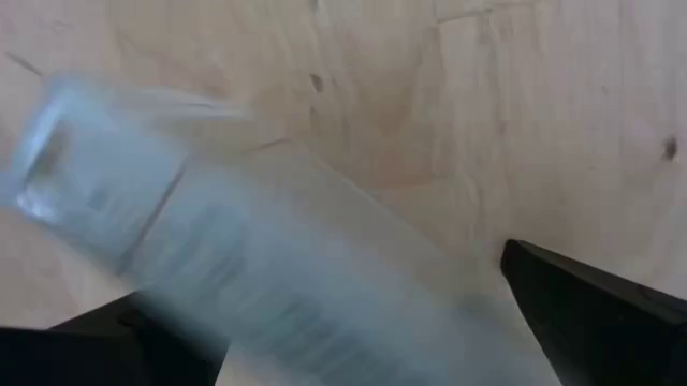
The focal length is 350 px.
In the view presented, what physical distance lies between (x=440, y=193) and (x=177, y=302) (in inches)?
2.85

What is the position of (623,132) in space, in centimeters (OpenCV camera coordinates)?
(7.6, -1.7, 9.4)

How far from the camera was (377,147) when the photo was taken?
98mm

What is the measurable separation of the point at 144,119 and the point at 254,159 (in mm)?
33

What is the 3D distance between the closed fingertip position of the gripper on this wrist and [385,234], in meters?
0.009

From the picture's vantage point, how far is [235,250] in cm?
9.8

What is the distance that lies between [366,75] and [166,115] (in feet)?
0.189

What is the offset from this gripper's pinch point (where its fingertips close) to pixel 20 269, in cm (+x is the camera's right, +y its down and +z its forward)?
(-11.7, 0.6, 0.4)

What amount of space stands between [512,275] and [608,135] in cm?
4.7

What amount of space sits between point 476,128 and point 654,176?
5.3 centimetres

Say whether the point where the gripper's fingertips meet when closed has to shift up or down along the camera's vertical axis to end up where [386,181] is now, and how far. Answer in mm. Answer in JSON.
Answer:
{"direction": "up", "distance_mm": 22}

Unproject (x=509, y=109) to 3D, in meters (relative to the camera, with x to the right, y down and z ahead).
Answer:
(0.045, -0.023, 0.094)

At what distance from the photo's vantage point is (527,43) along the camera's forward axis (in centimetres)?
8.9

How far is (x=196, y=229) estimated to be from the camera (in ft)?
0.326

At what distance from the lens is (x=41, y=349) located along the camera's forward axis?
41mm

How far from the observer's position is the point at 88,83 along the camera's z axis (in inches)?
3.80

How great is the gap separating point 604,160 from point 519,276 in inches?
1.59

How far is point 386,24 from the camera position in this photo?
89 millimetres

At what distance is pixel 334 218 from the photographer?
0.102 m

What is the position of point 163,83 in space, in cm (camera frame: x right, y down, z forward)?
(-5.1, -3.1, 9.6)

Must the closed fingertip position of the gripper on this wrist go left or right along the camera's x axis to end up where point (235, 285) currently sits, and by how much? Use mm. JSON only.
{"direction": "left", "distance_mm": 40}

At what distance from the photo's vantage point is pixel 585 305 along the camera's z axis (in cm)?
7.4
